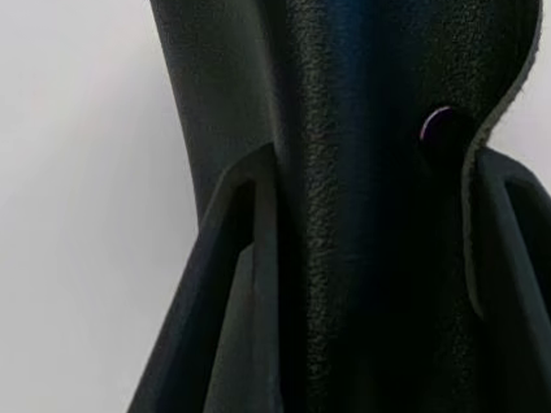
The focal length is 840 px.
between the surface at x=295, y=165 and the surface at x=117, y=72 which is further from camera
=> The surface at x=117, y=72.
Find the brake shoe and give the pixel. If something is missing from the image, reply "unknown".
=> unknown
